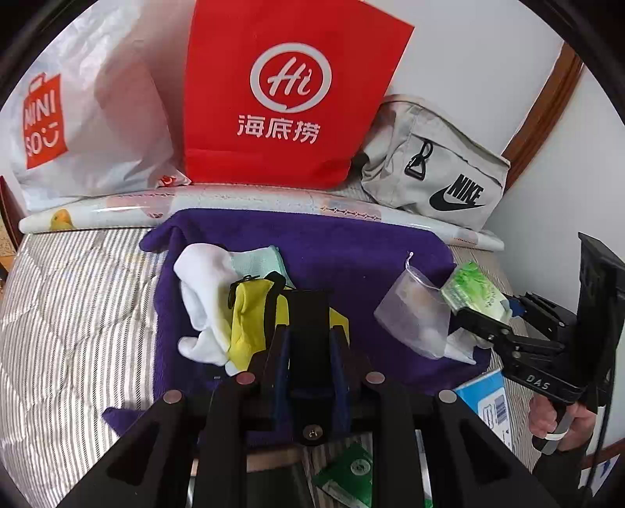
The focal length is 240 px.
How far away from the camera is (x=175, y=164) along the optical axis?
25.8 centimetres

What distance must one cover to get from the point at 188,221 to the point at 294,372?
17.6 centimetres

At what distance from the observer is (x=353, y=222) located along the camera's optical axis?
27.2cm

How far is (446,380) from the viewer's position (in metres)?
0.20

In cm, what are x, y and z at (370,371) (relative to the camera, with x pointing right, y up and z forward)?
(2.2, -3.6, 8.0)

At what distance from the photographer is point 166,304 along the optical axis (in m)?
0.16

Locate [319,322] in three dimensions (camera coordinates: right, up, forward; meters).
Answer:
(0.005, -0.026, 0.119)

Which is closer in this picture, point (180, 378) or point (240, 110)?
point (180, 378)

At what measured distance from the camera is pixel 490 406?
0.16 metres

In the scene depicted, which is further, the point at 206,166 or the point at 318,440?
the point at 206,166

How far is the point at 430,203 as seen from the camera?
1.086 ft

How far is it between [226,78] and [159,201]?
0.482 feet

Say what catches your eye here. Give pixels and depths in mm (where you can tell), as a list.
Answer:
- mint cloth (258, 262): 215 mm
- white Miniso plastic bag (78, 117)
- purple towel (331, 242): 273 mm
- rolled printed sheet (234, 204): 230 mm
- red paper bag (289, 90): 201 mm
- grey Nike bag (433, 168): 298 mm

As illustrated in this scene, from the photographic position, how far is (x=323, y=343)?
11.3 centimetres

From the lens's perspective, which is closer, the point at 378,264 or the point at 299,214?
the point at 299,214

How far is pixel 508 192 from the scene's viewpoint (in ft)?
1.56

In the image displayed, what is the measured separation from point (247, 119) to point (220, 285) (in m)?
0.19

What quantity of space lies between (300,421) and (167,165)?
12.12 inches
